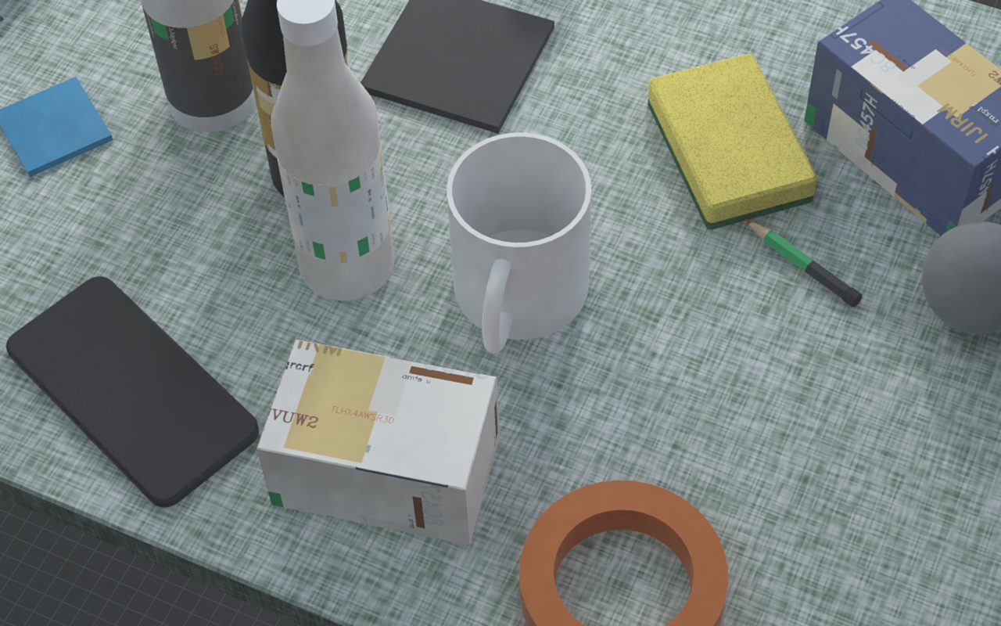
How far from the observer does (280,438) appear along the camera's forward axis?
3.300 feet

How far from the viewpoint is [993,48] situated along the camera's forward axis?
1.238 m

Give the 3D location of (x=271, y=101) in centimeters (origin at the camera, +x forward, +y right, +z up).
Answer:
(109.9, -13.6, 12.6)

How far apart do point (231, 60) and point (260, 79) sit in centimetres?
9.0

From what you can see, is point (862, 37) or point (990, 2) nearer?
point (862, 37)

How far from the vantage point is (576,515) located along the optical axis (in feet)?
3.353

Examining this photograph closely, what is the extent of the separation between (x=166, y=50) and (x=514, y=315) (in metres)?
0.279

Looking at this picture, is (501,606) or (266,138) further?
(266,138)

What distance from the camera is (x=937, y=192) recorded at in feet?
3.703

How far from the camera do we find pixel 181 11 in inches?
44.06

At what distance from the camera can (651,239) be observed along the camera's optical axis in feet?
3.794

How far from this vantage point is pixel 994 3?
211.2cm

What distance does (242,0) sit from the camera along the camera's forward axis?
1.279m

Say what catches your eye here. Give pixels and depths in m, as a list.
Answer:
- mug (519, 208): 1.140 m

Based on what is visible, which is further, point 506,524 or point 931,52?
point 931,52

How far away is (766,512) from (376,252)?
10.95 inches

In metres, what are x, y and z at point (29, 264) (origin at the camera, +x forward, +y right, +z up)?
(1.157, -0.295, 0.031)

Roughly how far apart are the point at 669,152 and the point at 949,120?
183 millimetres
